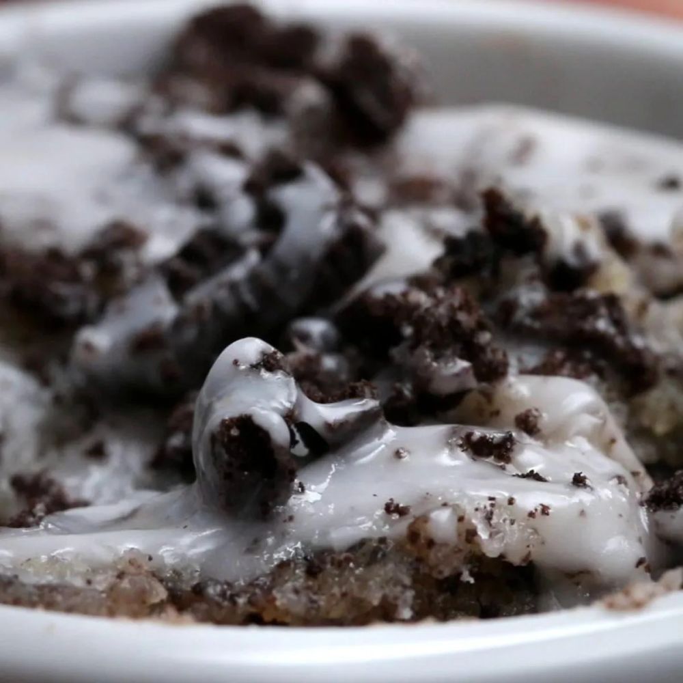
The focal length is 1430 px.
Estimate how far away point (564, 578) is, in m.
0.12
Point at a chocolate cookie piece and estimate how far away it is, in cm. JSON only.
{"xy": [585, 330], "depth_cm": 14.5}
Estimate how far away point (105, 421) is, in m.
0.16
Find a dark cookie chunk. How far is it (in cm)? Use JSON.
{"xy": [427, 326], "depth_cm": 13.7}
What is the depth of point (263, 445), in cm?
12.1
